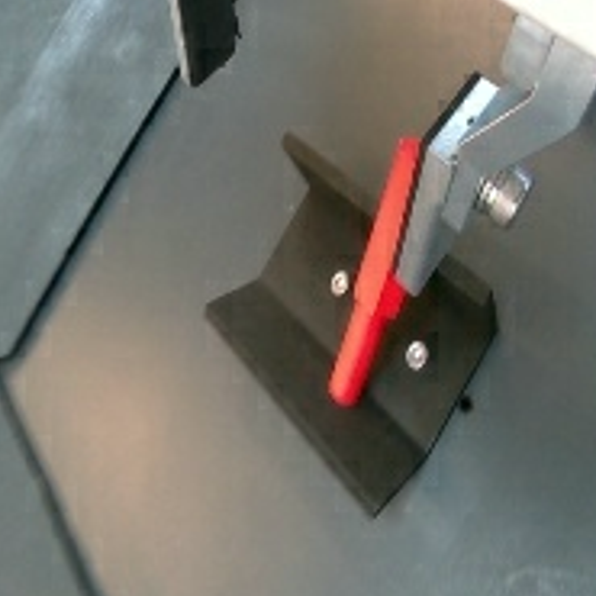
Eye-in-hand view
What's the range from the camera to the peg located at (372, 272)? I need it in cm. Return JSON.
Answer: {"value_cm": 21.3}
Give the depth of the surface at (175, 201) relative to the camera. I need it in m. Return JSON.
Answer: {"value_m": 0.347}
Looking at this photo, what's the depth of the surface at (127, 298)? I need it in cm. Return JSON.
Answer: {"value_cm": 34.5}
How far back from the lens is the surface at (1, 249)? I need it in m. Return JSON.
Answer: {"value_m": 0.359}
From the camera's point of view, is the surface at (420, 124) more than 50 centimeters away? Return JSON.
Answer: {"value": false}
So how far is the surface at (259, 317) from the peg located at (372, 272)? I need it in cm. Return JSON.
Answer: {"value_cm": 8.2}
